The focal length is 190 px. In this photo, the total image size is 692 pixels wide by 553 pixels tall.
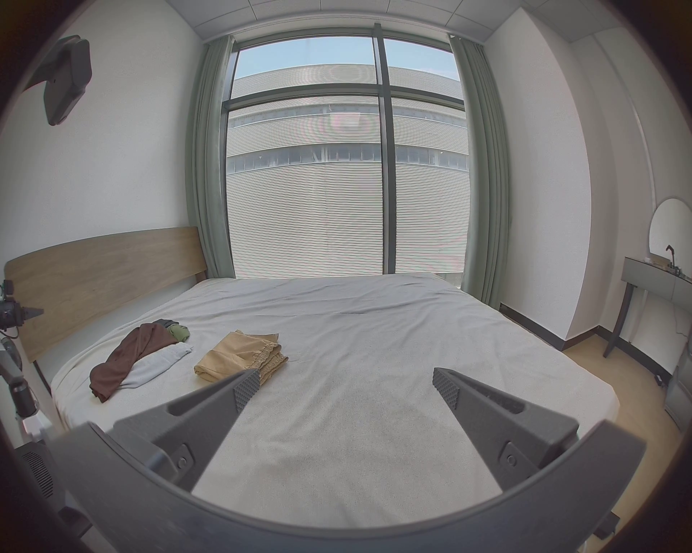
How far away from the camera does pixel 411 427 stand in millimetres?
303

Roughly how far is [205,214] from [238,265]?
0.52 metres

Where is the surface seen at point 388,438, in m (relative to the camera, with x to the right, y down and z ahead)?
(0.085, 0.314, 0.288)

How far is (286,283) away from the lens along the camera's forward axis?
1.31 metres

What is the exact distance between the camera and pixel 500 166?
116.4cm

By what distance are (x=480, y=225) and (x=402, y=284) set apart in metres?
0.88

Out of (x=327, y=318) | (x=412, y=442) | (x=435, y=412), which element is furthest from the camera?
(x=327, y=318)

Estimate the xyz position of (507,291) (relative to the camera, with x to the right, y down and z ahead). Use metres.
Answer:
(1.444, 0.130, 1.335)

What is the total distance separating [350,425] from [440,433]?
185 millimetres

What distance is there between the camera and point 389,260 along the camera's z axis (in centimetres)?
149.5

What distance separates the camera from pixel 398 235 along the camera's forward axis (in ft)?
4.81

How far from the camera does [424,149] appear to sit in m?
1.28

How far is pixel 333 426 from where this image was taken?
0.32m

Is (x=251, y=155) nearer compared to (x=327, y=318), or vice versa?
(x=327, y=318)

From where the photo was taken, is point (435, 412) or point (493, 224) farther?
point (493, 224)

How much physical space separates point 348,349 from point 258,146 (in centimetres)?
174.0

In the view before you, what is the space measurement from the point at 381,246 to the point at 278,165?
1134 millimetres

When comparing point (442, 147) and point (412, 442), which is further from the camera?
point (442, 147)

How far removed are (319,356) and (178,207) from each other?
1.64 metres

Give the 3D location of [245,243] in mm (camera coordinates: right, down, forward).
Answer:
(-872, -289, 1516)

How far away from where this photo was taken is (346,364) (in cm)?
51.4

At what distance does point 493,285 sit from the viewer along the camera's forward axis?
1.39 metres

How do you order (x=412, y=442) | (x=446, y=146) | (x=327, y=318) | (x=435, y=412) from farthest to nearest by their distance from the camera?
(x=446, y=146) → (x=327, y=318) → (x=435, y=412) → (x=412, y=442)
